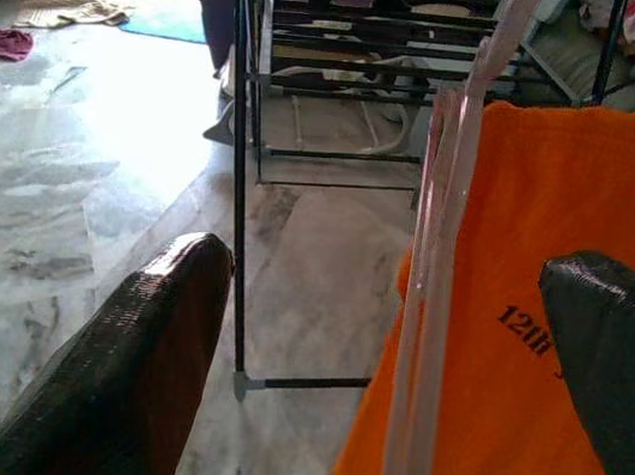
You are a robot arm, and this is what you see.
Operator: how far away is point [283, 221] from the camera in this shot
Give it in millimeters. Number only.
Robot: 1244
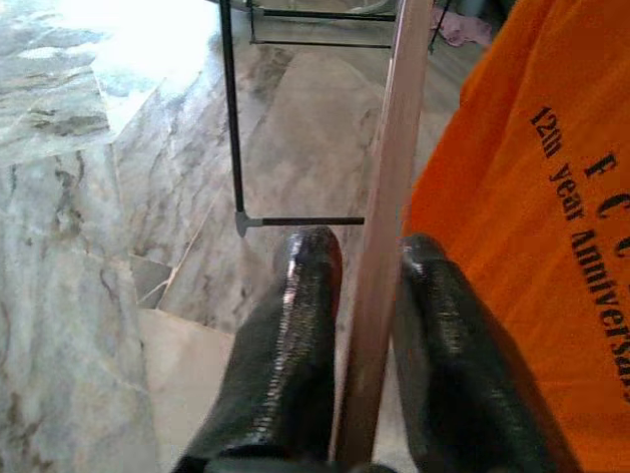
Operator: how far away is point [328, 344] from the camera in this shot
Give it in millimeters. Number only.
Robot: 69
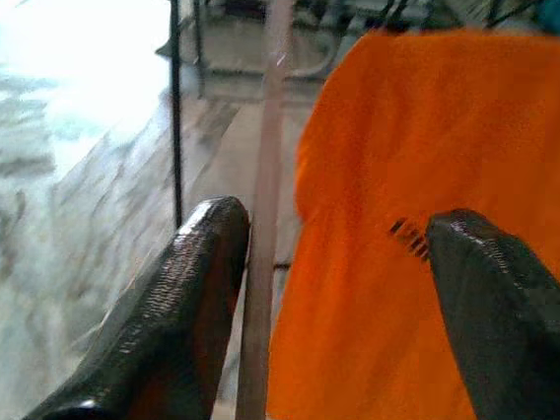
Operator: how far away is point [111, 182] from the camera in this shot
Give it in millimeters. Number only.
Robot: 1023
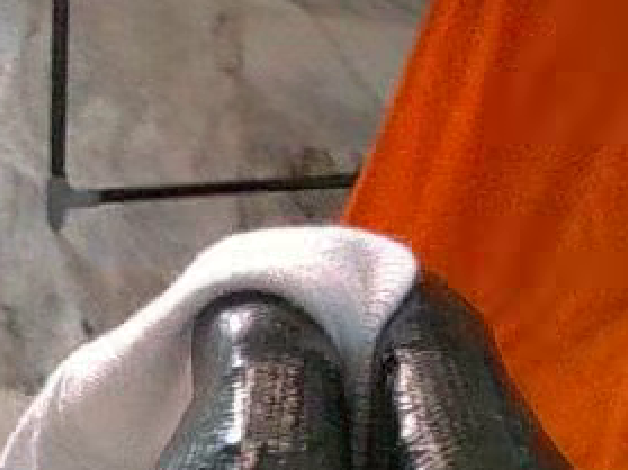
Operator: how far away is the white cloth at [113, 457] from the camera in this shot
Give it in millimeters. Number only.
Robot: 101
